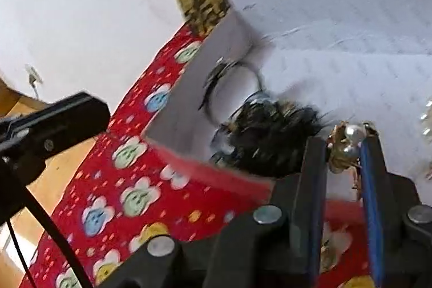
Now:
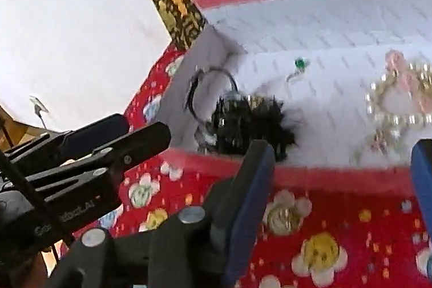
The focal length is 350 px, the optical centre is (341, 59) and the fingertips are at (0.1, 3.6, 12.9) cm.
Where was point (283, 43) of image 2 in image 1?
[318, 41]
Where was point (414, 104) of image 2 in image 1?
out of view
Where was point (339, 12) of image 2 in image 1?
[392, 12]
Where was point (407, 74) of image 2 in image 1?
out of view
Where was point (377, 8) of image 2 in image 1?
out of view
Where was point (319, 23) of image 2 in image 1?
[365, 23]
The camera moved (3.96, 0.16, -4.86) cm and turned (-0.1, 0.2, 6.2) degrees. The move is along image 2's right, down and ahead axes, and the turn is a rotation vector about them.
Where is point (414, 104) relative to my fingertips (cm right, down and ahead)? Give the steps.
In image 1: out of view, so can't triangulate
Depth ≈ 28.0 cm
Right of the camera ≈ 6.0 cm
Down from the camera ≈ 3.7 cm
From the fingertips = (right, down, depth) - fingertips = (6.0, 3.7, 28.0) - (0.1, 3.6, 12.9) = (5.9, 0.1, 15.1) cm
Between the fingers? no
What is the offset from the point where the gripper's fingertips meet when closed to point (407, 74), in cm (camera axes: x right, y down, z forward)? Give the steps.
In image 1: out of view, so can't triangulate
Depth ≈ 28.9 cm
Right of the camera = (x - centre x) * depth / focal length = (407 - 341) * 28.9 / 350 = 5.4 cm
Down from the camera = (y - centre y) * depth / focal length = (74 - 59) * 28.9 / 350 = 1.2 cm
From the fingertips = (right, down, depth) - fingertips = (5.4, 1.2, 28.9) - (0.1, 3.6, 12.9) = (5.3, -2.4, 16.0) cm
Between the fingers? no
